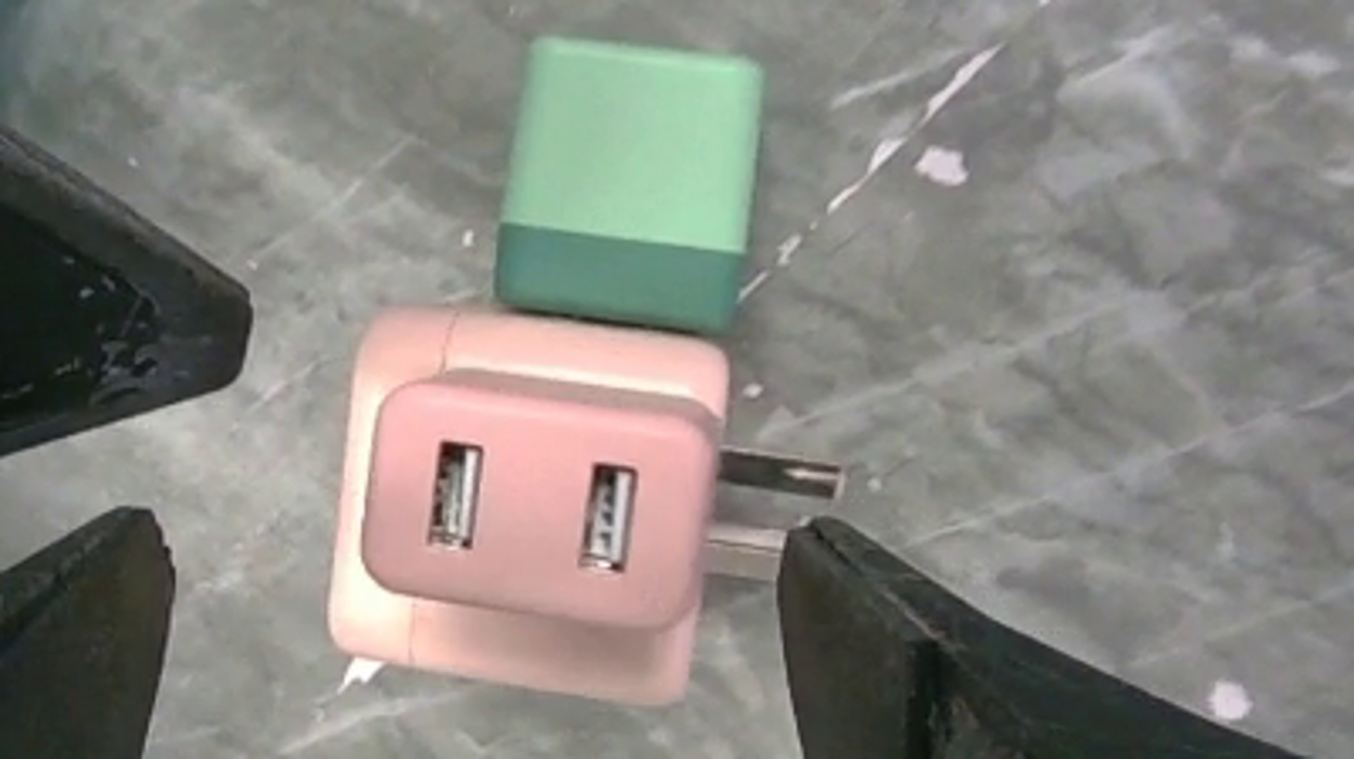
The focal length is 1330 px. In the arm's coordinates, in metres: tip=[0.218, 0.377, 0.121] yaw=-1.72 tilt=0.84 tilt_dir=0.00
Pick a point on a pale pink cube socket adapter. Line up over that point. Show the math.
Pale pink cube socket adapter: pixel (535, 460)
Spot straight below the gripper: (504, 525)
Gap right in the image ≈ 0.003 m
Gap up in the image ≈ 0.008 m
Image right, in the arm's axes = (cos(yaw), sin(yaw)) = (cos(-1.72), sin(-1.72)) = (-0.149, -0.989)
Image up, in the arm's axes = (-sin(yaw), cos(yaw)) = (0.989, -0.149)
Move = gap right · image right + gap up · image up = 0.003 · (-0.149, -0.989) + 0.008 · (0.989, -0.149) = (0.007, -0.004) m
Goal = tip + move = (0.218, 0.377) + (0.007, -0.004) = (0.225, 0.373) m
Distance to move = √(0.007² + (-0.004)²) = 0.008 m
Already lined up (within 0.02 m)? 0.008 < 0.02, so yes
